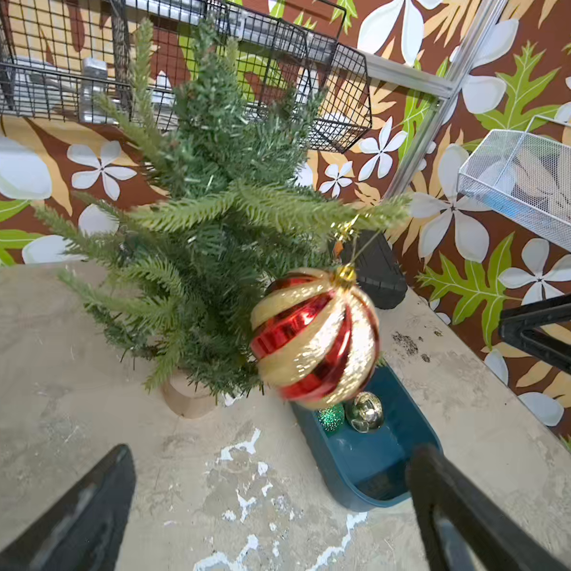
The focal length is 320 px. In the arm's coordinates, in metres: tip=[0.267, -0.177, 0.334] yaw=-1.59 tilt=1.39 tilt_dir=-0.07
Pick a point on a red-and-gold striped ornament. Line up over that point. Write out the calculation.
Red-and-gold striped ornament: pixel (312, 337)
Going straight down, the gripper lands: below the picture
Gap right in the picture ≈ 0.023 m
Gap up in the picture ≈ 0.063 m
Picture right, in the arm's axes = (cos(yaw), sin(yaw)) = (cos(-1.59), sin(-1.59)) = (-0.019, -1.000)
Picture up, in the arm's axes = (-sin(yaw), cos(yaw)) = (1.000, -0.019)
Move = gap right × picture right + gap up × picture up = 0.023 × (-0.019, -1.000) + 0.063 × (1.000, -0.019) = (0.063, -0.024) m
New position = tip + move = (0.267, -0.177) + (0.063, -0.024) = (0.330, -0.201) m
Length of the move = √(0.063² + (-0.024)²) = 0.067 m
Already lined up (within 0.02 m)? 0.067 ≥ 0.02, so no
